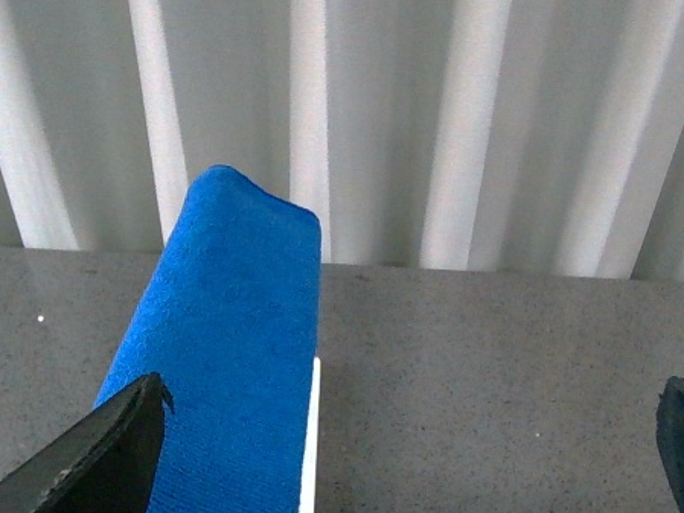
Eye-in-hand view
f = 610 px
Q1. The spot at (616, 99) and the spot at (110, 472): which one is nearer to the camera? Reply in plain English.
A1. Between the spot at (110, 472) and the spot at (616, 99), the nearer to the camera turns out to be the spot at (110, 472).

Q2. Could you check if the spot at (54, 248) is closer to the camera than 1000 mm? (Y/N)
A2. Y

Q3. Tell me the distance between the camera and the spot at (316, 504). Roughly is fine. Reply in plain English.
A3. The camera is separated from the spot at (316, 504) by 399 mm.

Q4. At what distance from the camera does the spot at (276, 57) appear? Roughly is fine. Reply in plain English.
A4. The depth of the spot at (276, 57) is 581 mm.

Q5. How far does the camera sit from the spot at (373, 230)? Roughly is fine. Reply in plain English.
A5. The camera sees the spot at (373, 230) at a depth of 669 mm.

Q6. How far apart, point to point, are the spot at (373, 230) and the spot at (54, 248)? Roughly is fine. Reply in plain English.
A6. Between the spot at (373, 230) and the spot at (54, 248), the distance is 355 mm.

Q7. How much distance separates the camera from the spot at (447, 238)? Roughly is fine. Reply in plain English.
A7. The distance between the lens and the spot at (447, 238) is 648 mm.

